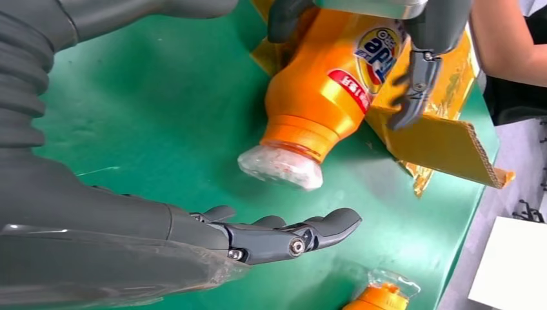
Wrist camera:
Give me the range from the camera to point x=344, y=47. 14.3 cm
